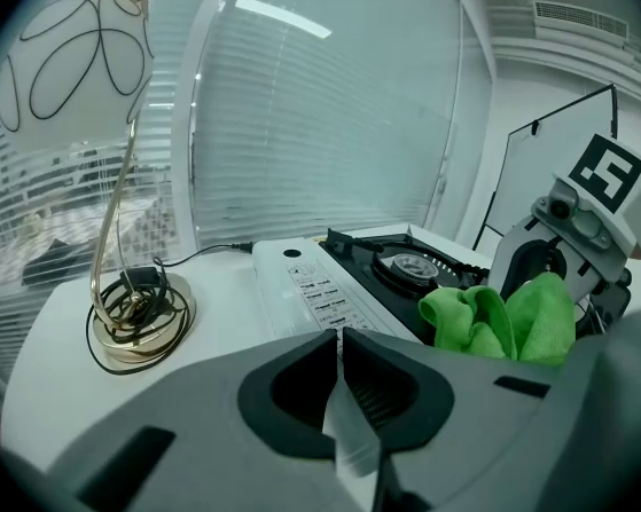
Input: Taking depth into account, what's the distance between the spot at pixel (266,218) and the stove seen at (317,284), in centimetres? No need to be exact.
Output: 31 centimetres
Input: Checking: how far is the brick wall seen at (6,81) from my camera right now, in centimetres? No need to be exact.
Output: Not visible
